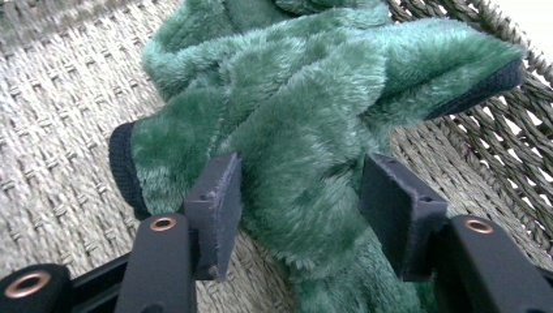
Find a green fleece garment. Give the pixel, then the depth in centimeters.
(x=294, y=111), 10.6 centimeters
